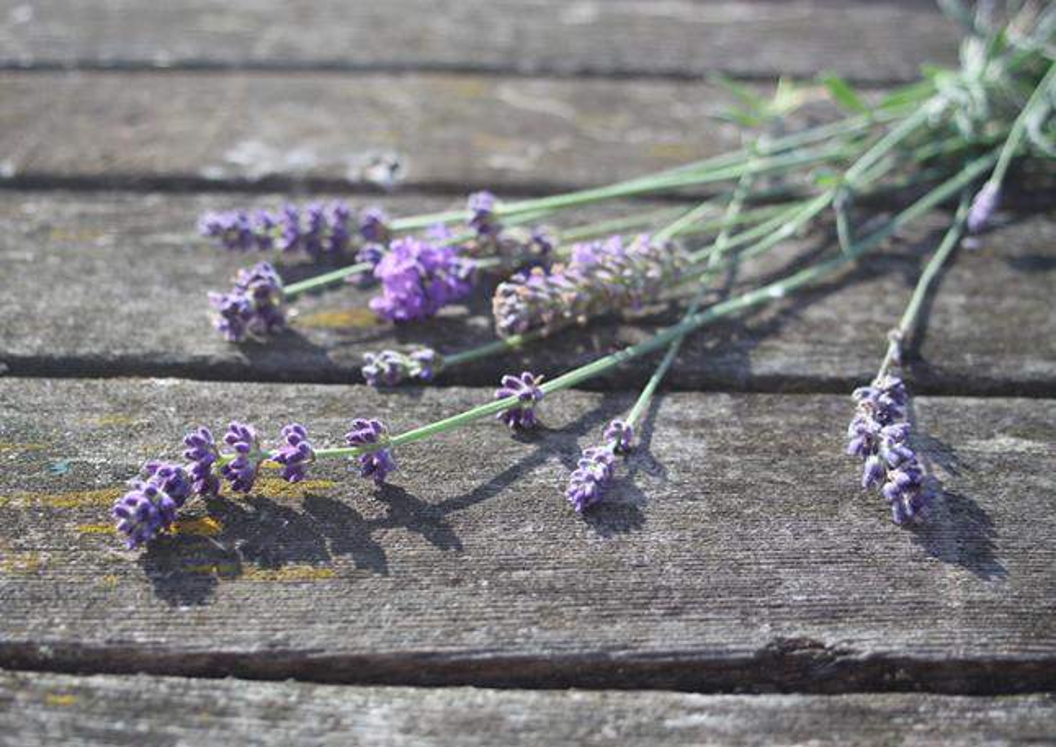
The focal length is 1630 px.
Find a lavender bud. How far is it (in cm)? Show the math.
Position in the image: (371, 458)
Edges: (362, 419), (383, 483)
Apparent size = √((383 − 362)² + (483 − 419)²) = 67 px
Actual size ≈ 1.3 cm
Depth = focal length × actual size / apparent size = 1630 × 1.3 / 67 = 31.6 cm
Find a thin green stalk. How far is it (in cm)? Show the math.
Position in the image: (926, 285)
Edges: (878, 378), (966, 192)
Apparent size = √((966 − 878)² + (378 − 192)²) = 206 px
Actual size ≈ 4.9 cm
Depth = focal length × actual size / apparent size = 1630 × 4.9 / 206 = 38.8 cm
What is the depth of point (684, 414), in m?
0.346
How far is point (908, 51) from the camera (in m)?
0.512
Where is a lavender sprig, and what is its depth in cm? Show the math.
Position in the image: (586, 285)
Edges: (496, 314), (684, 254)
Apparent size = √((684 − 496)² + (314 − 254)²) = 197 px
Actual size ≈ 4.4 cm
Depth = focal length × actual size / apparent size = 1630 × 4.4 / 197 = 36.4 cm
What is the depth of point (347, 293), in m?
0.383
